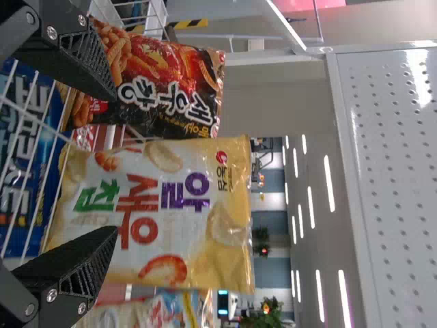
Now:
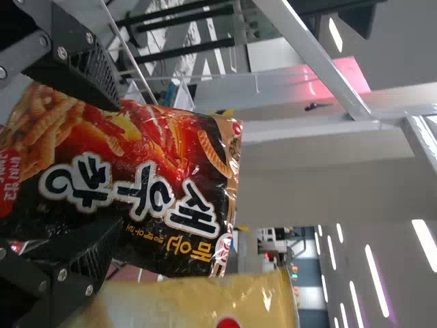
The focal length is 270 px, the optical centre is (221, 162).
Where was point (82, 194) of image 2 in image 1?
[142, 100]
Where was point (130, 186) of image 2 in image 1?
[165, 96]
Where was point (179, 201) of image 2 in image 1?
[191, 104]
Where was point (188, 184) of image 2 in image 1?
[195, 95]
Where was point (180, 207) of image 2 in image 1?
[192, 107]
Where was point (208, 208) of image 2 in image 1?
[206, 108]
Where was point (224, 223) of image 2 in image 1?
[215, 117]
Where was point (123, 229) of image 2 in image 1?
[163, 119]
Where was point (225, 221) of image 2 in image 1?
[215, 116]
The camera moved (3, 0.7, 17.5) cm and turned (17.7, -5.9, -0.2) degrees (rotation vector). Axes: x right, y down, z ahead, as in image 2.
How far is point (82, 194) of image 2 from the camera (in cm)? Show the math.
In image 1: (142, 100)
Lens distortion: small
With the camera's turn undone = (142, 100) rotated by (-17.7, 5.9, 0.2) degrees = (173, 185)
Shift in x = 173 − 82 = 91 px
Pixels from centre = 173 − 221 = -48 px
Depth = (focal length × move right − pixels from centre × move ahead) ÷ shift = (270 × 3 − (-48) × 17.5) ÷ 91 = (810 − (-840)) ÷ 91 = 1650 ÷ 91 = 18.1 cm
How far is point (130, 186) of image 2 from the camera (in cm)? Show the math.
In image 1: (165, 96)
Lens distortion: small
With the camera's turn undone = (165, 96) rotated by (-17.7, 5.9, 0.2) degrees = (195, 181)
Shift in x = 195 − 130 = 65 px
Pixels from centre = 195 − 221 = -26 px
Depth = (focal length × move right − pixels from centre × move ahead) ÷ shift = (270 × 3 − (-26) × 17.5) ÷ 65 = (810 − (-455)) ÷ 65 = 1265 ÷ 65 = 19.5 cm
